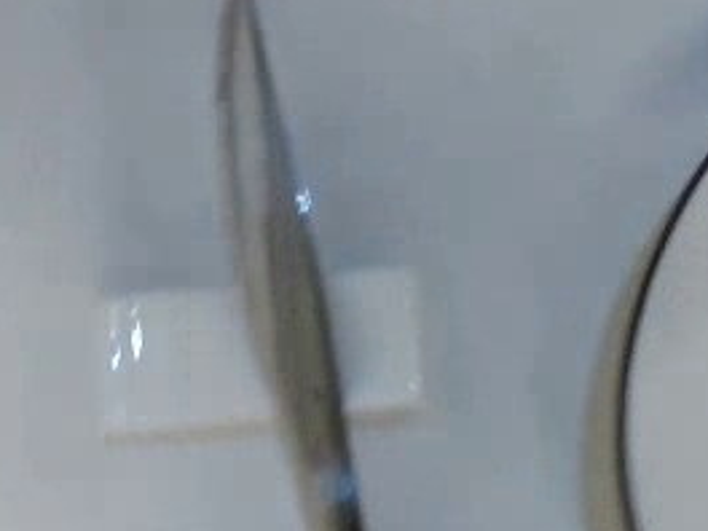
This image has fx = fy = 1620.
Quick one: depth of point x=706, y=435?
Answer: 31.4 cm
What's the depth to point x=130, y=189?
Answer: 37.3 cm
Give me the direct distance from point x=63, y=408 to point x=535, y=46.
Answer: 13.3 cm
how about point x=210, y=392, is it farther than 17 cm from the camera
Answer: yes
